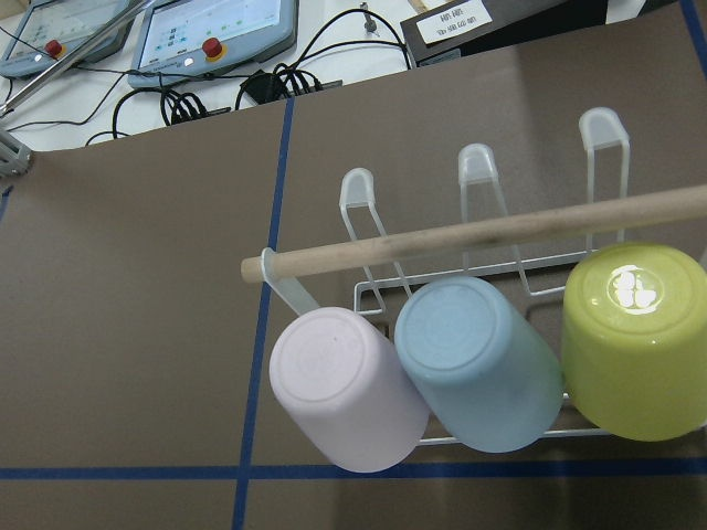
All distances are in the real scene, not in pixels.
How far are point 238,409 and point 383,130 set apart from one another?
0.984 feet

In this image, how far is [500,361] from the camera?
220 millimetres

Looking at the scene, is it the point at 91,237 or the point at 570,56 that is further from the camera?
the point at 91,237

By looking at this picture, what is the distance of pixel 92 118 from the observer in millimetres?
878

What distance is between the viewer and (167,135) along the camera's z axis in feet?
2.041

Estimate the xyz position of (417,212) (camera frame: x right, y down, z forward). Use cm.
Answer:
(5.6, -4.6, 46.0)

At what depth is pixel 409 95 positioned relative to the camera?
1.735 feet

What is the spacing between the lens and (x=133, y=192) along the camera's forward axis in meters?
0.594

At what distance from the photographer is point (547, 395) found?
255 millimetres

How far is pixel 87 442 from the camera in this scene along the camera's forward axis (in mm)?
458

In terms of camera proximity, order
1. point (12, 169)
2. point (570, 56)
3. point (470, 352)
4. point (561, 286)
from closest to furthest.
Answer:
point (470, 352), point (561, 286), point (570, 56), point (12, 169)

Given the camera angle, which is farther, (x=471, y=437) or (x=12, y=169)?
(x=12, y=169)

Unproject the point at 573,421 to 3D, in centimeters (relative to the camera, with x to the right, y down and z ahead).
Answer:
(14.7, 10.6, 34.3)

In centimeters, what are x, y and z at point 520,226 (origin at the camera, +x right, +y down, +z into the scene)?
(7.5, -1.6, 23.0)

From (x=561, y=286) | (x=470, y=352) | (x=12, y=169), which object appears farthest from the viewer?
(x=12, y=169)

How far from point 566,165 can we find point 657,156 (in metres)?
0.069

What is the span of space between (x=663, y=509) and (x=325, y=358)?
23.6 centimetres

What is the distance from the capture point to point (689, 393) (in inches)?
8.81

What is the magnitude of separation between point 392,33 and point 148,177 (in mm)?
399

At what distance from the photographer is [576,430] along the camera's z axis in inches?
13.12

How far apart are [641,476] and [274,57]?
28.35 inches

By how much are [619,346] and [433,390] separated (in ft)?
0.261

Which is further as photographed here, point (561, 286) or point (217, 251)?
point (217, 251)
